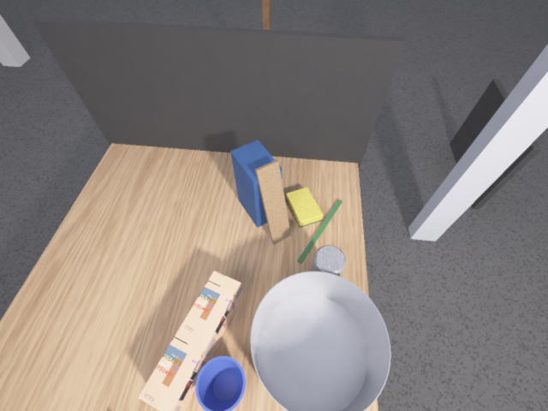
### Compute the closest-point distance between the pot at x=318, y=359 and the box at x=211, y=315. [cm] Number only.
6.4

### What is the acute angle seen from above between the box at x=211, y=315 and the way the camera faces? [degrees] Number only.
24

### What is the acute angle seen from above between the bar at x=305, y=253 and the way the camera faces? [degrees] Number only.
34

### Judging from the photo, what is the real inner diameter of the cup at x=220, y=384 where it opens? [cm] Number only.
8.0

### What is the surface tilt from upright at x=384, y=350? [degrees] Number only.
1

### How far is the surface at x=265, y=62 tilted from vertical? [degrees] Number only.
0

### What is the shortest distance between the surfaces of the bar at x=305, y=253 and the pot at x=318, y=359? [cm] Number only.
7.6

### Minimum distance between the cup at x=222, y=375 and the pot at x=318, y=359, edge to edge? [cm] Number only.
2.3

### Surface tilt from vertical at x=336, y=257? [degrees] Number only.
90

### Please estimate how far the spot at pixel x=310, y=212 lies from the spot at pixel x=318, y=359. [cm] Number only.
34.9

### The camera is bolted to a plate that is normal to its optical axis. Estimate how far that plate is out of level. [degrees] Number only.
35

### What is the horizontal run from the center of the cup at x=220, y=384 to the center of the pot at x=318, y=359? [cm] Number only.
18.7

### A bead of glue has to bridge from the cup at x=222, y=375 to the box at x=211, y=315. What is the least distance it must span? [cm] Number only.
0.6

